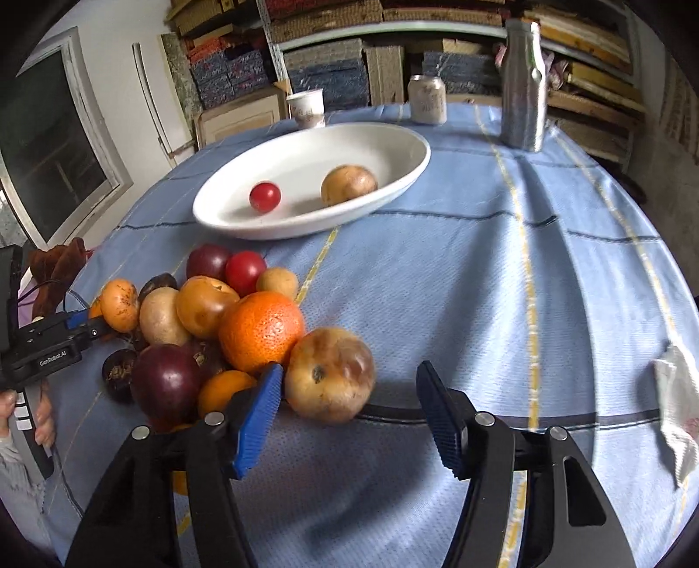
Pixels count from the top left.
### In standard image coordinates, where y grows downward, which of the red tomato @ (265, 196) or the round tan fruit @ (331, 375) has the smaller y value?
the red tomato

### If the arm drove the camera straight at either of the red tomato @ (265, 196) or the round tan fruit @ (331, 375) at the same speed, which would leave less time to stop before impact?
the round tan fruit

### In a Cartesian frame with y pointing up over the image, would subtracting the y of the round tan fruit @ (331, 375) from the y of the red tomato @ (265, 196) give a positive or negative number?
positive

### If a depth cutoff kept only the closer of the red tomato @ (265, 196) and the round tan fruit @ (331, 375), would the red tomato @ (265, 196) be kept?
no

